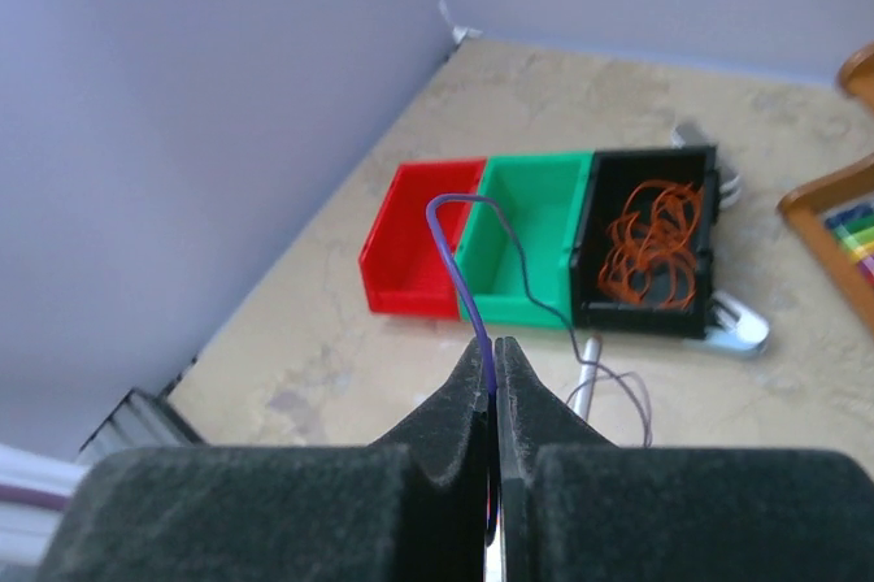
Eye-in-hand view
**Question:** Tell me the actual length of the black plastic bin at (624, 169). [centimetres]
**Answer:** 18.3

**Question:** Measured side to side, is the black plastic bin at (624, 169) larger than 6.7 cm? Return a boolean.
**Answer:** true

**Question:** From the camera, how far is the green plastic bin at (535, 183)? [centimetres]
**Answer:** 63.4

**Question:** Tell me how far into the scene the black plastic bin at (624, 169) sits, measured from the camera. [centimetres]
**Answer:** 57.6

